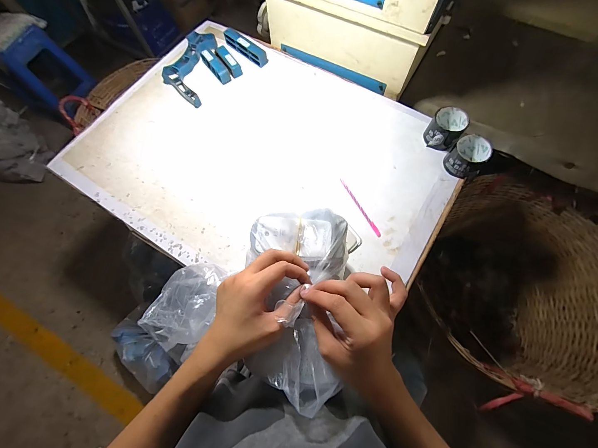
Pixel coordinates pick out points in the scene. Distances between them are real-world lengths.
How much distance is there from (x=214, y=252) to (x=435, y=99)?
0.85 meters

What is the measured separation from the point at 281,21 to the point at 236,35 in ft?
0.52

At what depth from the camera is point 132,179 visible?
72.0 centimetres

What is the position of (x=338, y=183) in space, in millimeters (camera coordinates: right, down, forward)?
(105, -107, 701)

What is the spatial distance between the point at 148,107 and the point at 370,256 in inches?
30.85

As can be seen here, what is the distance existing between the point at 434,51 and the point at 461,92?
0.21m

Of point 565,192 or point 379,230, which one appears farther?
point 565,192

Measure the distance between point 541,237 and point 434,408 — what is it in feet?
2.98

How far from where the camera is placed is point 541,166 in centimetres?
81.0

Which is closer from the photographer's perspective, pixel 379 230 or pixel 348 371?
pixel 348 371

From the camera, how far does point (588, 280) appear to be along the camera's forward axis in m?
1.04

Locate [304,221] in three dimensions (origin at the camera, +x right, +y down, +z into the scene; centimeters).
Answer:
(0.8, -0.3, 36.6)

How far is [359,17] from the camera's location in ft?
2.21

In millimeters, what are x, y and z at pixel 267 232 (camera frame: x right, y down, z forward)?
(-45, 12, 370)

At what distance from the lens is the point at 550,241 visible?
114.4 centimetres

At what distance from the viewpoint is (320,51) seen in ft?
2.74

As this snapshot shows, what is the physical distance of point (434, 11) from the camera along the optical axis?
59.8 centimetres

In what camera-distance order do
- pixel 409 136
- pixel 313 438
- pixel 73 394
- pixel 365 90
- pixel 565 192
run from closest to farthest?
pixel 313 438 < pixel 409 136 < pixel 365 90 < pixel 565 192 < pixel 73 394

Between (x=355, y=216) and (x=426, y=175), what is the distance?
23.0 centimetres

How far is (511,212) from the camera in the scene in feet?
3.92

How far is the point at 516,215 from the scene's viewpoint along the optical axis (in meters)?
1.20

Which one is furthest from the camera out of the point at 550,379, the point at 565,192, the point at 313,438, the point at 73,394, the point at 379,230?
the point at 73,394

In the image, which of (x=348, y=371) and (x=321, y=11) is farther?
(x=321, y=11)
